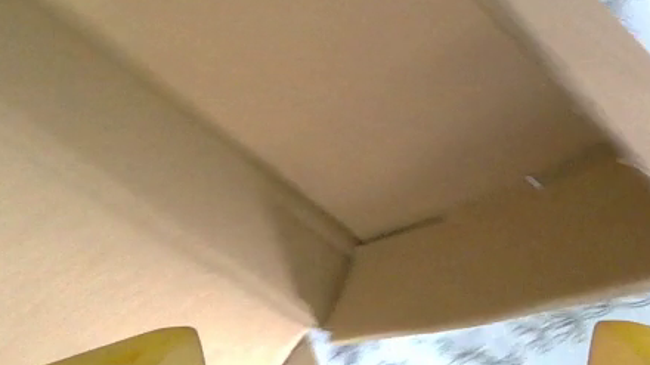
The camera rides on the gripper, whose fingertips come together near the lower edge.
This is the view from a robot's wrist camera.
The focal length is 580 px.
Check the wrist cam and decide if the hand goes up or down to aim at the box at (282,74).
up

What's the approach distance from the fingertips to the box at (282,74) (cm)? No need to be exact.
10

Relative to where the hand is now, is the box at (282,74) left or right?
left

